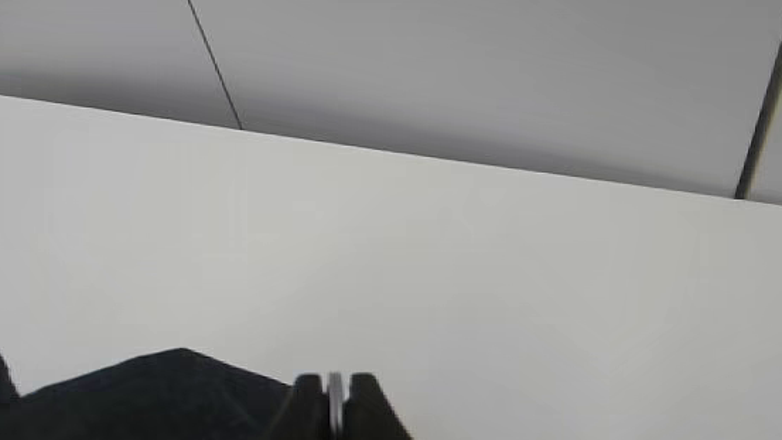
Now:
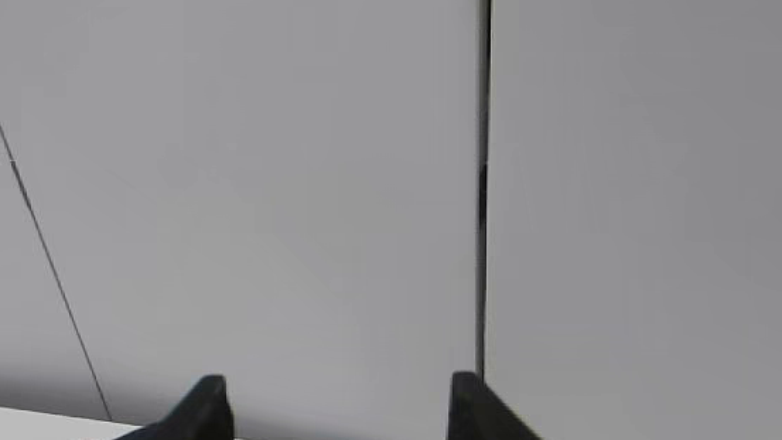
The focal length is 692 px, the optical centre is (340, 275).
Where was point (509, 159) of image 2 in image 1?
out of view
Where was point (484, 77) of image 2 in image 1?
out of view
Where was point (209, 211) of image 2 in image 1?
out of view
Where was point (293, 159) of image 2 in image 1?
out of view
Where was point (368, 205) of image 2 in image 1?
out of view
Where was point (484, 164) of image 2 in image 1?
out of view
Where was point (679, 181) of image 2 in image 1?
out of view
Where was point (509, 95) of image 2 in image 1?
out of view
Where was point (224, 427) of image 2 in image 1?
on the gripper
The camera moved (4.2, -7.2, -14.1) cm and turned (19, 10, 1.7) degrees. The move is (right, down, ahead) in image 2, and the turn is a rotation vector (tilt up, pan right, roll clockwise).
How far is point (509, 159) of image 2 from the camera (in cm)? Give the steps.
In image 1: out of view, so can't triangulate
Depth ≈ 40.5 cm
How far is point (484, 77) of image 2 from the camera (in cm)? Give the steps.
In image 1: out of view, so can't triangulate
Depth ≈ 38.0 cm
